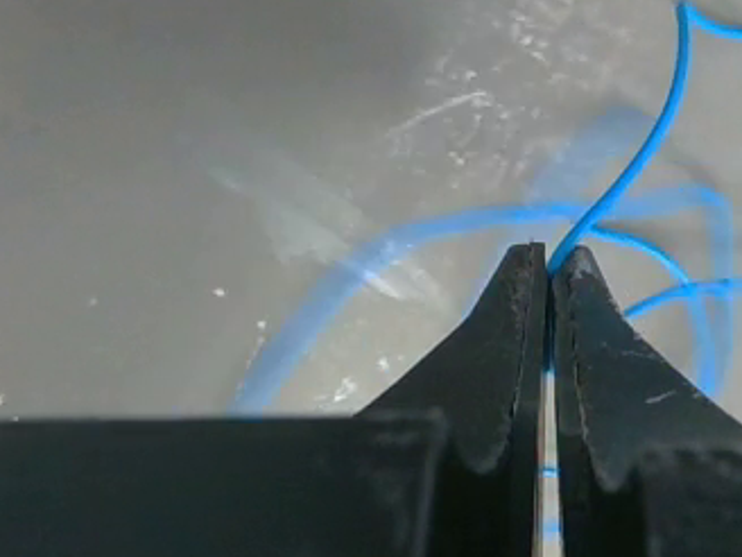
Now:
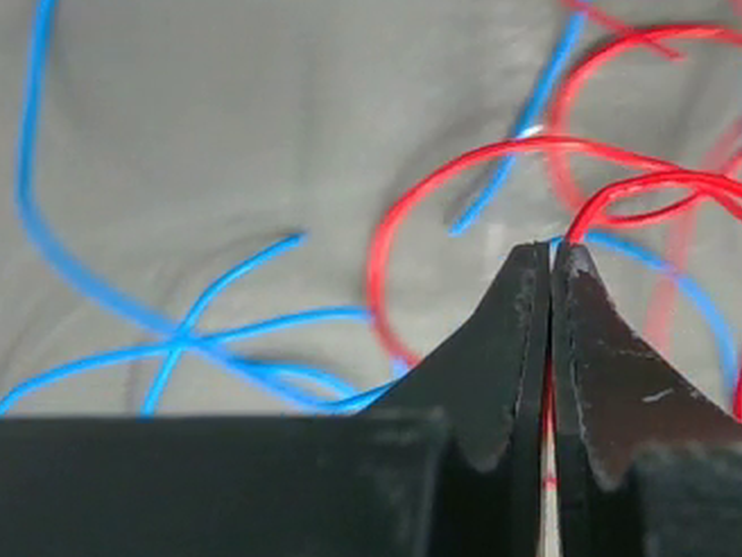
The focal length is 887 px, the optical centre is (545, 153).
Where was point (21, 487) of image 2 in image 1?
on the gripper
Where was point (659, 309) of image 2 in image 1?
out of view
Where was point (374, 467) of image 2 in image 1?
on the gripper
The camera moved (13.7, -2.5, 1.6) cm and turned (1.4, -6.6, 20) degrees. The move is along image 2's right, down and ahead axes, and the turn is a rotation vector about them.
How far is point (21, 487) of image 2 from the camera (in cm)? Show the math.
Same point in image 1: it moves with the camera, so can't triangulate
Estimated depth ≈ 3.3 cm
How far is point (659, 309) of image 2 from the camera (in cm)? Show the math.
Same point in image 1: out of view, so can't triangulate
Estimated depth ≈ 24.2 cm
